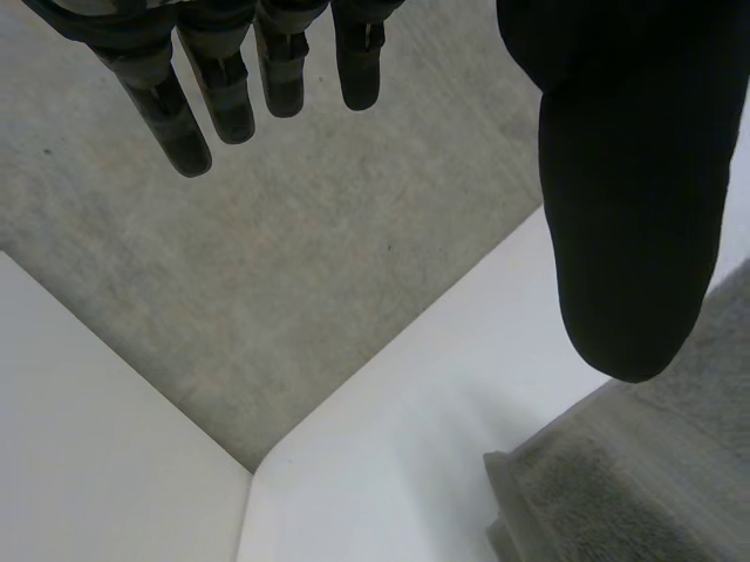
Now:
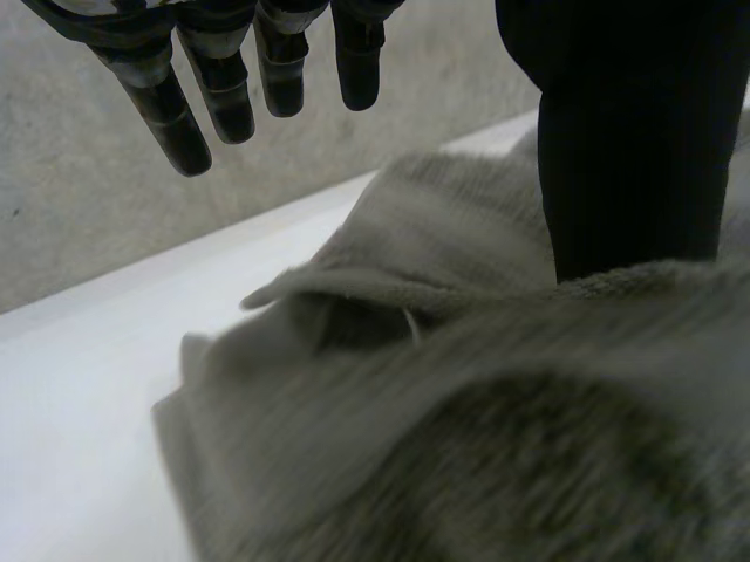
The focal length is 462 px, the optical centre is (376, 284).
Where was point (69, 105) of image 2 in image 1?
[305, 151]
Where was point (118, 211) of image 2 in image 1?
[365, 230]
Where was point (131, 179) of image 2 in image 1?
[368, 198]
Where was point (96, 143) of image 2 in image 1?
[333, 176]
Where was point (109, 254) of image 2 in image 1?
[368, 271]
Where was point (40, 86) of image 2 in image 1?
[281, 143]
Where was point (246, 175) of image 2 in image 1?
[462, 157]
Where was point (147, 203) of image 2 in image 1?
[385, 214]
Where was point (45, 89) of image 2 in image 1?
[284, 145]
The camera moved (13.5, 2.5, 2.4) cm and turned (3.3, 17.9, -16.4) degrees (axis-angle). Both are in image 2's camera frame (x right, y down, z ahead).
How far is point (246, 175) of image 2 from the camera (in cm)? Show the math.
Same point in image 1: (462, 157)
Lens distortion: small
Without the rotation = (462, 157) rotated by (-3.3, -17.9, 16.4) degrees = (346, 195)
Shift in x = 346 − 246 = 100 px
Pixels from centre = 346 − 376 = -30 px
Depth = (focal length × move right − pixels from centre × move ahead) ÷ shift = (462 × 13.5 − (-30) × 2.4) ÷ 100 = (6237 − (-72)) ÷ 100 = 6309 ÷ 100 = 63.1 cm
